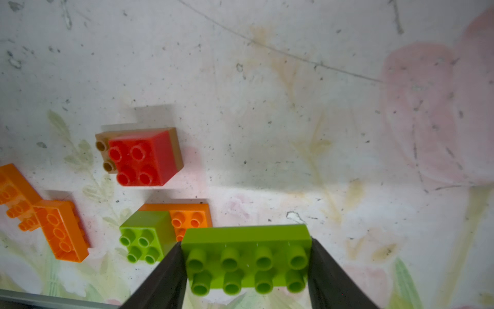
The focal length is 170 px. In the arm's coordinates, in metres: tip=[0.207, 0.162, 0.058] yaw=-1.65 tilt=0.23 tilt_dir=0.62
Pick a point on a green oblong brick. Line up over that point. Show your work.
Green oblong brick: at (245, 263)
Where the gripper would land: (245, 249)
Offset right in the picture: about 0.001 m
Offset up in the picture: about 0.000 m
Picture right, in the arm's axes = (cos(yaw), sin(yaw)) = (cos(-1.65), sin(-1.65)) = (-0.079, -0.997)
Picture up, in the arm's axes = (-sin(yaw), cos(yaw)) = (0.997, -0.079)
Move = offset right * picture right + offset up * picture up = 0.001 * (-0.079, -0.997) + 0.000 * (0.997, -0.079) = (0.000, -0.001) m
New position = tip + move = (0.207, 0.162) + (0.000, -0.001) = (0.207, 0.161) m
Distance to move = sqrt(0.000^2 + (-0.001)^2) = 0.001 m
Lined up to begin with (within 0.02 m)? 0.001 < 0.02, so yes
